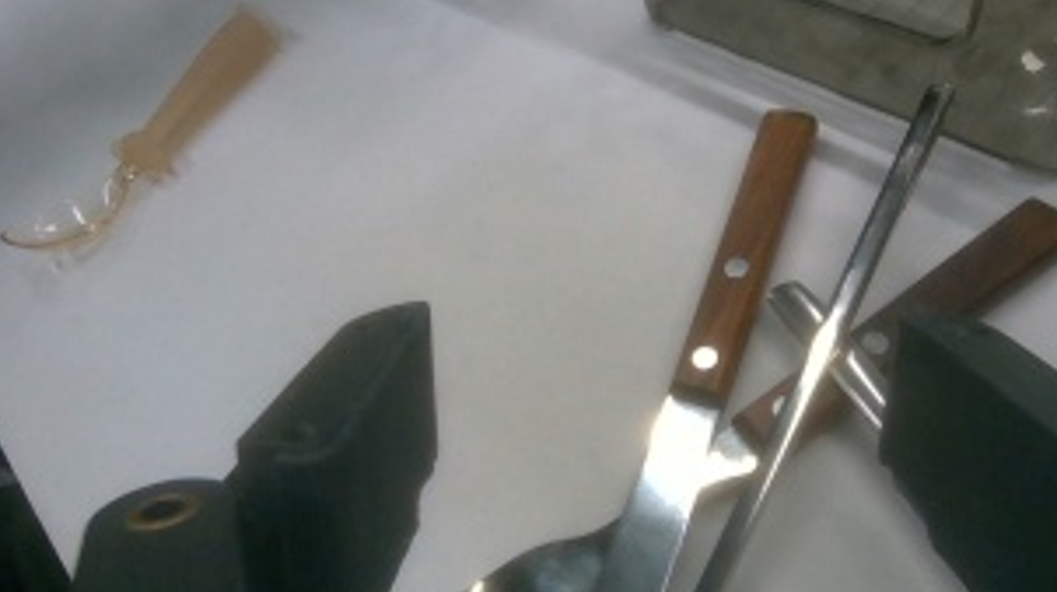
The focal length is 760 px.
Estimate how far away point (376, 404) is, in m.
0.08
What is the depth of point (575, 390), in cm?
19.5
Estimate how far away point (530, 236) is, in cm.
22.8
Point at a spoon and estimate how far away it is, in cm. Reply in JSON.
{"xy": [232, 57], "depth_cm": 29.8}
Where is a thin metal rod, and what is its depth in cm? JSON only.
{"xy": [831, 341], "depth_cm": 17.5}
